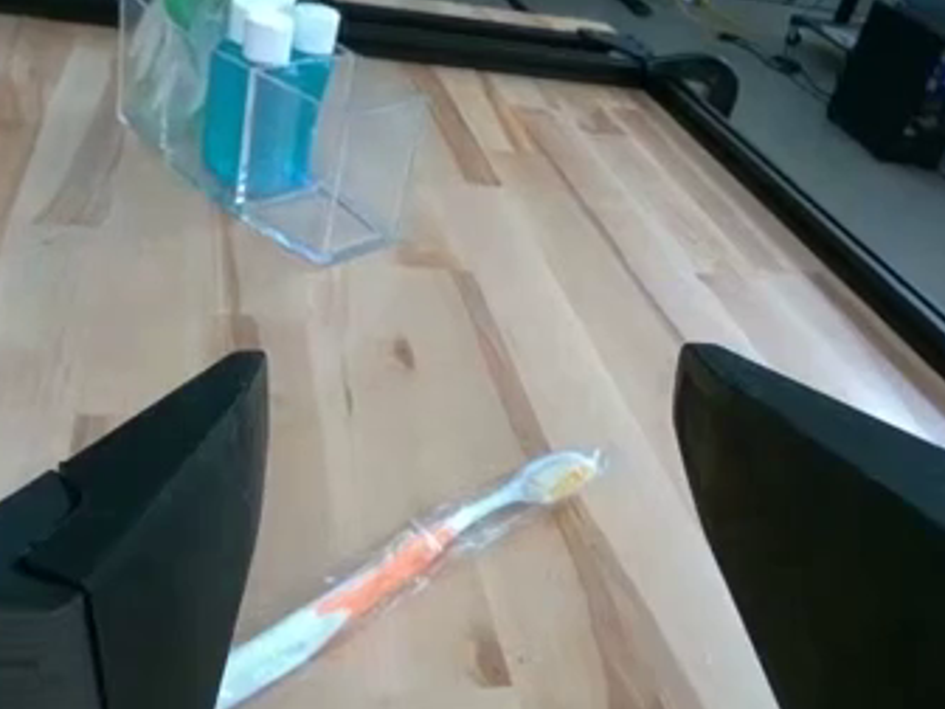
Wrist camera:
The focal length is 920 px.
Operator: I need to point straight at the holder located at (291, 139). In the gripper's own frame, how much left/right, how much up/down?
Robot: 6.7 cm to the left, then 6.0 cm down
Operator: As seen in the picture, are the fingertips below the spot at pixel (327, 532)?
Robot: no
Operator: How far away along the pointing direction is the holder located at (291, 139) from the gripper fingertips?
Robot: about 35.9 cm
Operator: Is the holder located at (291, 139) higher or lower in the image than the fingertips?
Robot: higher
